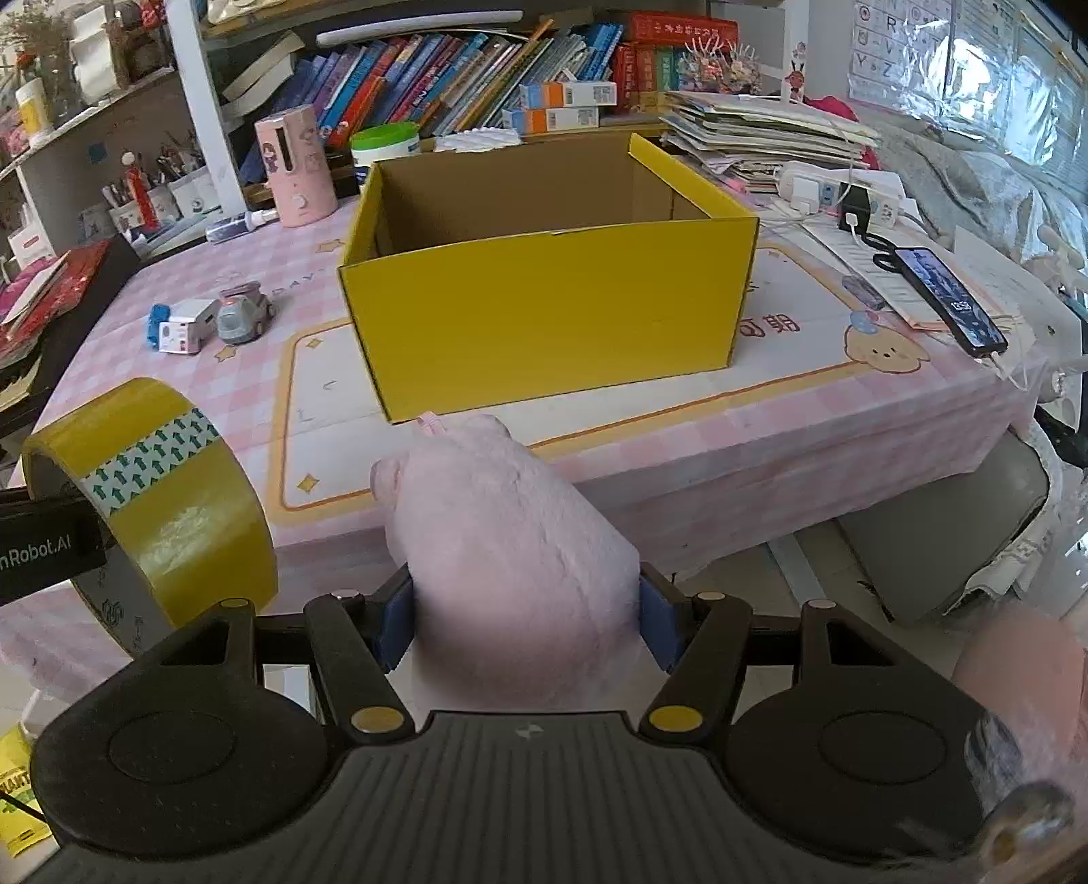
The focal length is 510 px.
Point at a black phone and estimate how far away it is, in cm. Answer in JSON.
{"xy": [927, 287], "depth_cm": 39.8}
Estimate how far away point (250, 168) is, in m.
0.65
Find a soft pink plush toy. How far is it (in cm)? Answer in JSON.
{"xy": [527, 581], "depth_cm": 11.5}
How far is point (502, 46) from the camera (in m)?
0.62
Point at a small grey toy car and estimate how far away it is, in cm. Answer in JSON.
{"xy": [247, 311], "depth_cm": 41.2}
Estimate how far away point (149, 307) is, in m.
0.53
